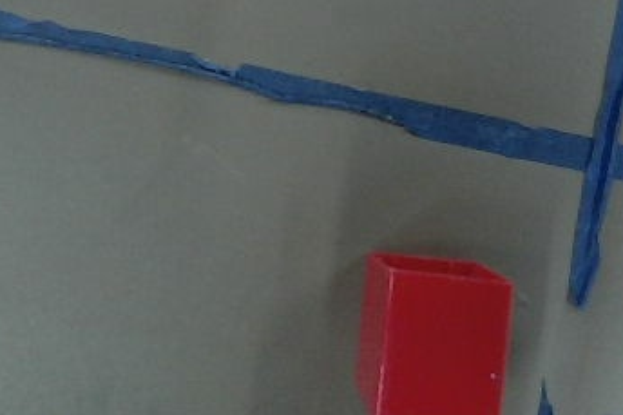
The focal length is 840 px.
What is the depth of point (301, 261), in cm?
23.3
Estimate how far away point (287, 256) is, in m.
0.233
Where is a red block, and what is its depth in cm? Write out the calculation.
Location: (437, 314)
Edges: (358, 371), (502, 385)
Apparent span = sqrt((502 - 358)^2 + (385 - 371)^2) = 145 px
Real span: about 3.7 cm
Depth = focal length * real span / apparent span = 840 * 3.7 / 145 = 21.4 cm
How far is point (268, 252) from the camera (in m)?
0.232
